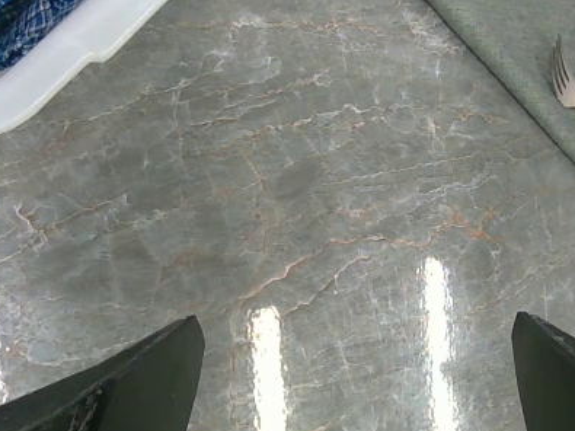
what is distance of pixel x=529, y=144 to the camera The depth of pixel x=529, y=144 is 0.415 meters.
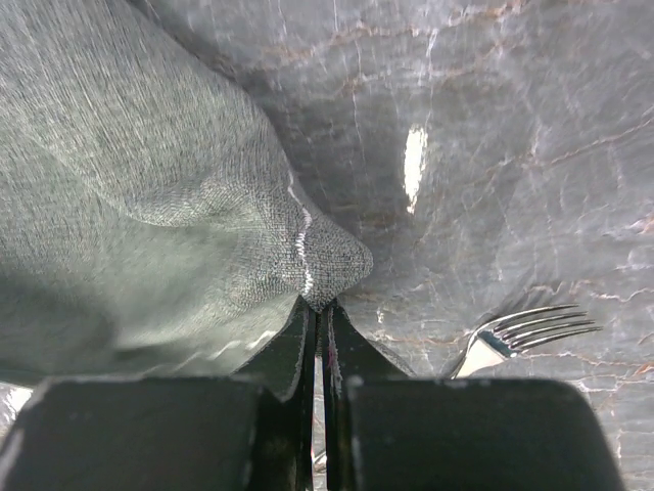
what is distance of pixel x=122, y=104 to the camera The depth of pixel x=122, y=104 is 0.158 meters.
